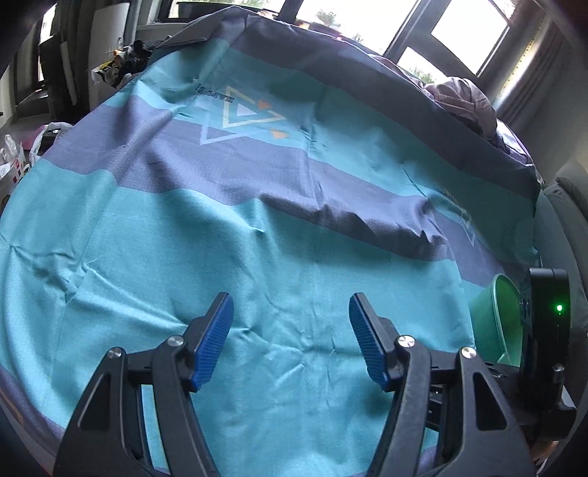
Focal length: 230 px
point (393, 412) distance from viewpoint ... 4.6 centimetres
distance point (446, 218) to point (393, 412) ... 48.9 centimetres
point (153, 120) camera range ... 24.3 centimetres
